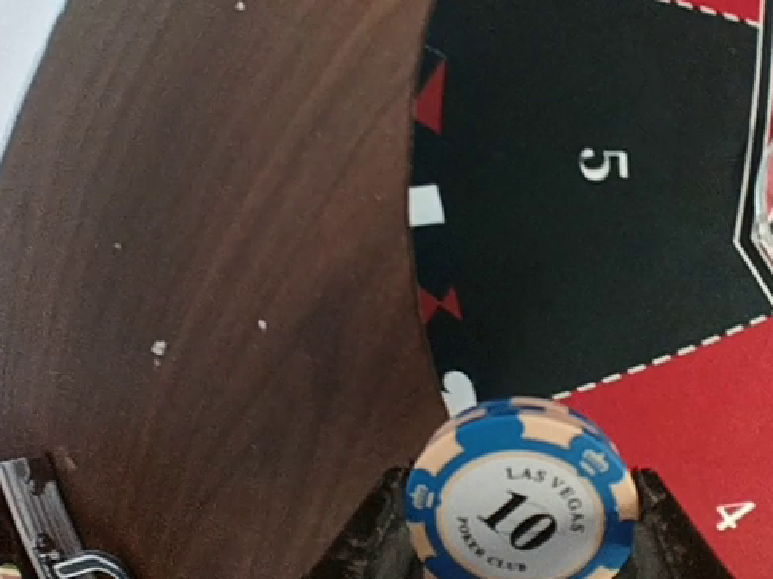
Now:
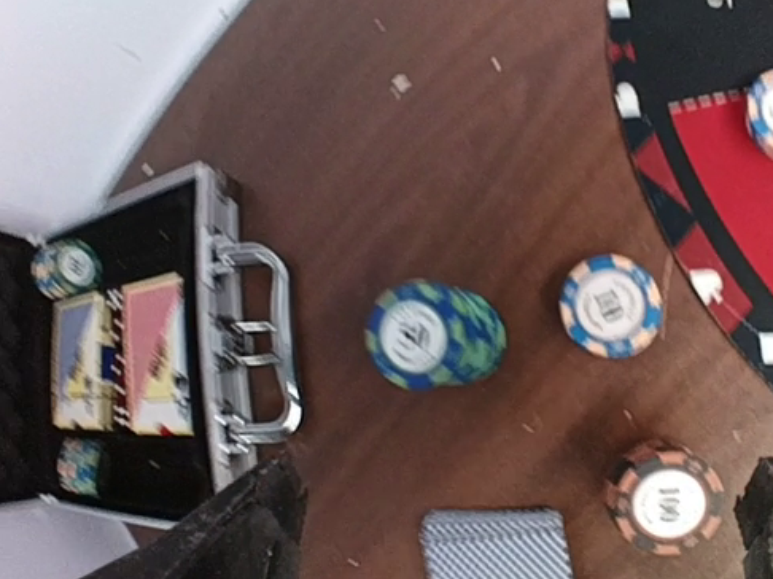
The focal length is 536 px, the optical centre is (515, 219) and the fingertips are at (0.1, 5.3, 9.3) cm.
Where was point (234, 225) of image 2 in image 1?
[62, 510]
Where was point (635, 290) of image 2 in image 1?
out of view
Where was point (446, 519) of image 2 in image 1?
out of view
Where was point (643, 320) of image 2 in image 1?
out of view
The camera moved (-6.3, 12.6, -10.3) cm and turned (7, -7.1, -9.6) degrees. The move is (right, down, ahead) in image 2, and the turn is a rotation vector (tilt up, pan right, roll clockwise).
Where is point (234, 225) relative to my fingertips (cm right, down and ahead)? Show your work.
Match in image 1: (62, 510)
Lens distortion: too large to triangulate
Estimated depth: about 28.8 cm
Right of the camera: about -16.6 cm
Down from the camera: about 0.4 cm
Offset = (right, down, depth) - fingertips = (-16.6, 0.4, 28.8) - (0.1, 5.3, 9.3) = (-16.7, -4.9, 19.5) cm
Between the fingers? no
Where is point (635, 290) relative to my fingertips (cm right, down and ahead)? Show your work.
Match in image 1: out of view, so can't triangulate
Estimated depth: about 21.5 cm
Right of the camera = (x - centre x) * depth / focal length = (635 - 515) * 21.5 / 536 = 4.8 cm
Down from the camera = (y - centre y) * depth / focal length = (290 - 219) * 21.5 / 536 = 2.8 cm
Offset = (right, down, depth) - fingertips = (4.8, 2.8, 21.5) - (0.1, 5.3, 9.3) = (4.7, -2.5, 12.2) cm
Between the fingers? no
